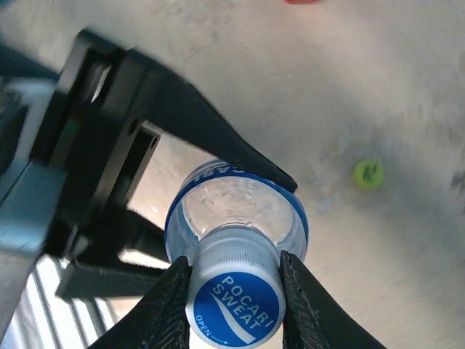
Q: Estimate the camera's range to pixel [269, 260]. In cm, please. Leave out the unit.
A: 8.5
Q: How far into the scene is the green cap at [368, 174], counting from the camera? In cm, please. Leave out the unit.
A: 30.0
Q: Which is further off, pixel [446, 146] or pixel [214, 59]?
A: pixel [214, 59]
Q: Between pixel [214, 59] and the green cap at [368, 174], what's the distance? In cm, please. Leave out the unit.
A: 23.8
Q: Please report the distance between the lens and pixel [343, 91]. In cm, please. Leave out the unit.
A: 32.9
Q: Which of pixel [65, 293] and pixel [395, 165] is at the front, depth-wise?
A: pixel [65, 293]
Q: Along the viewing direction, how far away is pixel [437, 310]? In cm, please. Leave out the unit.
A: 25.9
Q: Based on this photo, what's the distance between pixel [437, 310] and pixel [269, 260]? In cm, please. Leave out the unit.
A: 26.8
